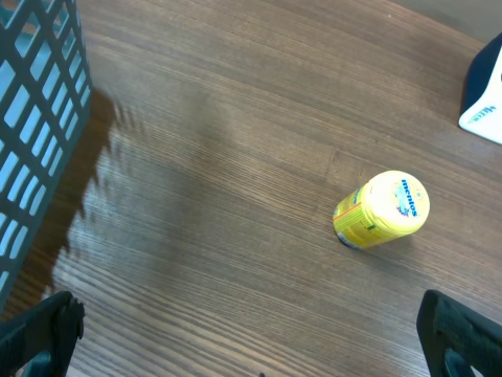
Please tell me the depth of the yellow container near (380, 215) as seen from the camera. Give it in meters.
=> The depth is 0.283m.
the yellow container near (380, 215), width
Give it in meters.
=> It's about 0.054m across.
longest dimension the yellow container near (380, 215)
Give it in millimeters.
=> It's about 94mm long.
